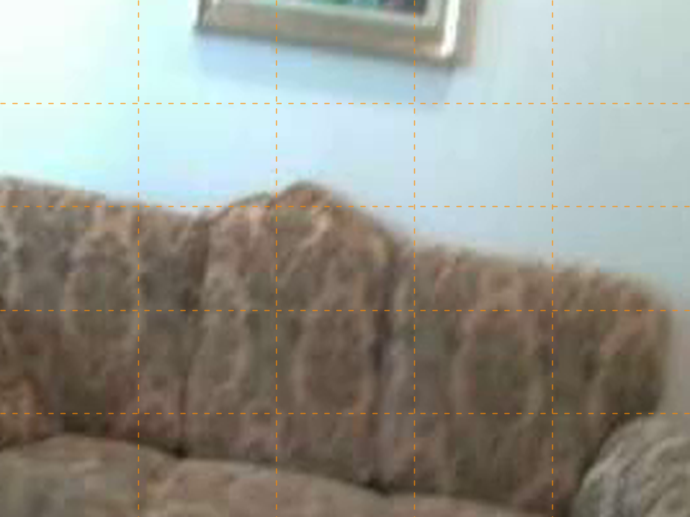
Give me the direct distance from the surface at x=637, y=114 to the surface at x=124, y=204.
1.56 meters.

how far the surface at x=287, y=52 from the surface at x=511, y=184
0.76 meters.

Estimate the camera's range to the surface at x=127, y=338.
2.35 meters.

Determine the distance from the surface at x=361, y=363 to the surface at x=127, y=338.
0.67 meters.

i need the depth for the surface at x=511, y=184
2.73 meters.

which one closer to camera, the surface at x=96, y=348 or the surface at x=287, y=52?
The surface at x=96, y=348.

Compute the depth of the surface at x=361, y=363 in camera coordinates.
2.40 meters.

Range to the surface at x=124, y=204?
2.44 meters.

